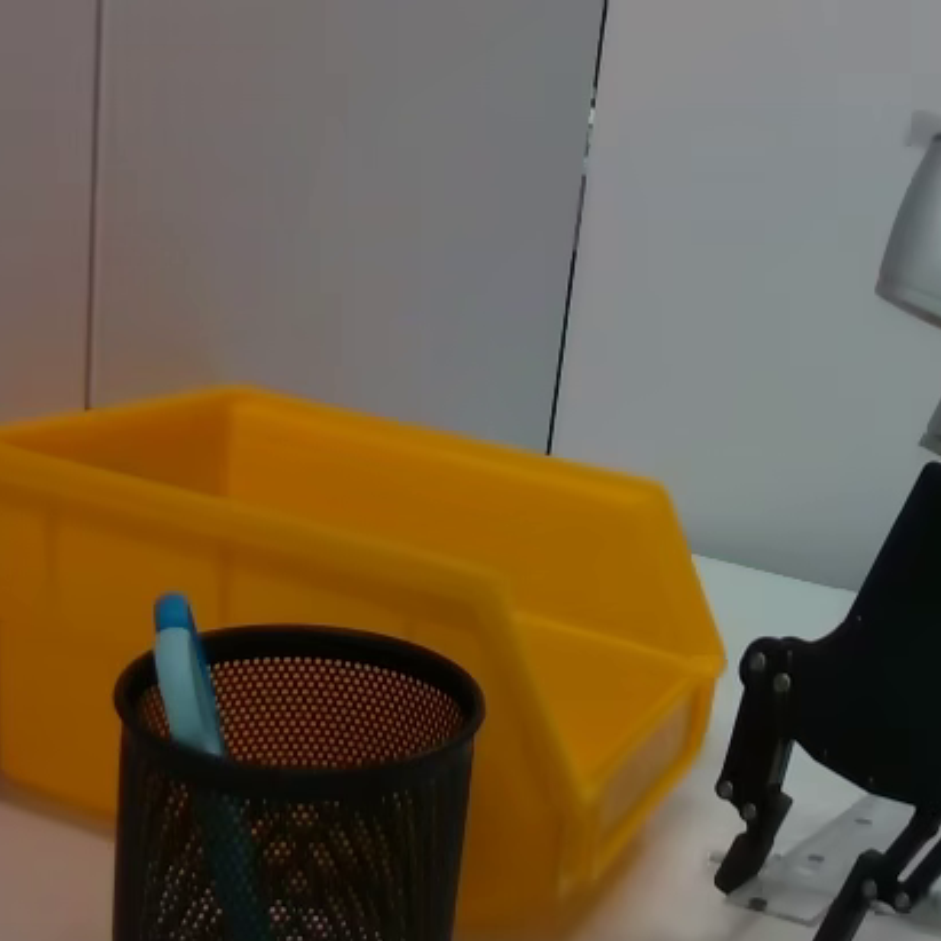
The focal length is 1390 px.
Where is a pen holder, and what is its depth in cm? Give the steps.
Position in the image: (321, 829)
Opposite edges: (115, 861), (458, 866)
Size in pixels = sqrt((458 - 115)^2 + (866 - 861)^2) = 343 px
True size: about 7.6 cm
Depth = focal length * true size / size in pixels = 1390 * 7.6 / 343 = 30.8 cm
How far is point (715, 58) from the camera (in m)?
0.805
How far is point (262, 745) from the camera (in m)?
0.365
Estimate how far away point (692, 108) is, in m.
0.813
